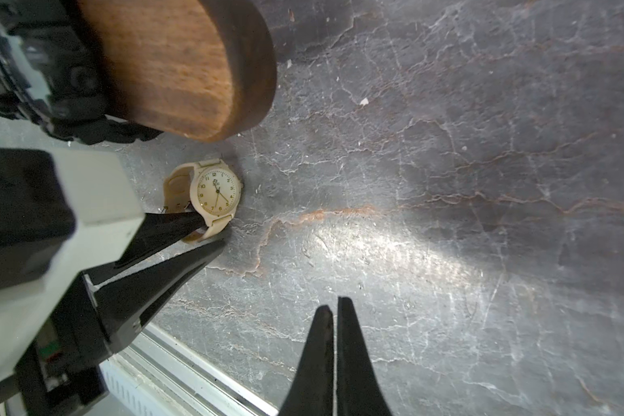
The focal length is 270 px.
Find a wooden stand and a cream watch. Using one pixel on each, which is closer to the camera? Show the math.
Wooden stand: pixel (181, 32), depth ≈ 8.2 cm
Cream watch: pixel (205, 184), depth ≈ 17.2 cm
Depths: 8.2 < 17.2
Answer: wooden stand
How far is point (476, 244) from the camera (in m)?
0.132
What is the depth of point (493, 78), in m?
0.120
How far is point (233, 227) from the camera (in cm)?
20.5
